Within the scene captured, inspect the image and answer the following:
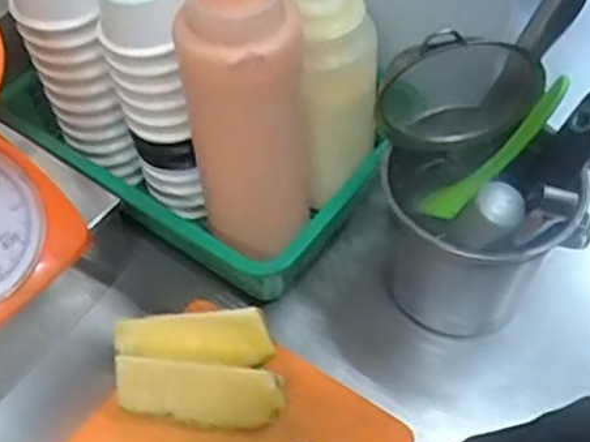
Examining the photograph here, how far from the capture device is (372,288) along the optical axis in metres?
0.608

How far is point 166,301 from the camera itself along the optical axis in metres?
0.616

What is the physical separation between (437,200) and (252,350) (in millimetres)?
173

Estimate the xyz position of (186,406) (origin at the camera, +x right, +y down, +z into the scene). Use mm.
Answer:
(-74, 127, 514)

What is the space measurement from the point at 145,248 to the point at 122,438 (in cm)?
16.5

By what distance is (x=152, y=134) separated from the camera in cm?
57.0

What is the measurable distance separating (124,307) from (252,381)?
0.540 ft

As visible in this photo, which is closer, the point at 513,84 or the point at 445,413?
the point at 513,84

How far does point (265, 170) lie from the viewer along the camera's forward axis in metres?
0.524

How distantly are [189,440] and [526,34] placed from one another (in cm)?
35.7

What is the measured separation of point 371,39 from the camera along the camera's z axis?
1.722 feet

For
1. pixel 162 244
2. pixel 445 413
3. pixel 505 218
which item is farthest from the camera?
pixel 162 244

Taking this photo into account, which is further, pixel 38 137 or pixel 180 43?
pixel 38 137

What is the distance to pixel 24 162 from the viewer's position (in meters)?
0.491

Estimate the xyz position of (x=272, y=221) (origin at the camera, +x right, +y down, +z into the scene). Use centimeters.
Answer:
(-1.7, 0.0, 57.0)

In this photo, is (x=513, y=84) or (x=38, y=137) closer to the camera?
(x=513, y=84)

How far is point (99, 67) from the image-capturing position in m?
0.554

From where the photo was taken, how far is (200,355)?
53.6 centimetres

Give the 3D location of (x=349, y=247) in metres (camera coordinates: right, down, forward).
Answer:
(0.046, 0.022, 0.633)

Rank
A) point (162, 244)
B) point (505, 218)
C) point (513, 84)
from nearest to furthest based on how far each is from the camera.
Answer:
1. point (505, 218)
2. point (513, 84)
3. point (162, 244)

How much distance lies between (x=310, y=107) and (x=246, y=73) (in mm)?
102

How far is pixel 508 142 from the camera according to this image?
1.708 feet

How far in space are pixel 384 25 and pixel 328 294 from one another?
25.0cm
